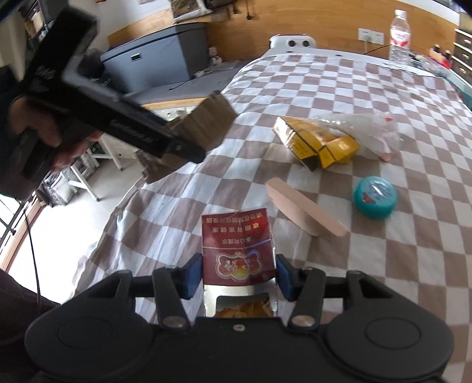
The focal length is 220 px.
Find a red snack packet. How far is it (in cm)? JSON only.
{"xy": [236, 241], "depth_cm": 12.9}
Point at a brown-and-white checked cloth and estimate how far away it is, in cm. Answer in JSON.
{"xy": [418, 252], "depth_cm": 16.0}
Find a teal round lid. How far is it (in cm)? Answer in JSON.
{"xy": [376, 197], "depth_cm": 19.1}
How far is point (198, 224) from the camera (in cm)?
22.2
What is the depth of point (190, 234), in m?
0.215
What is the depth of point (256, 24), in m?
1.053
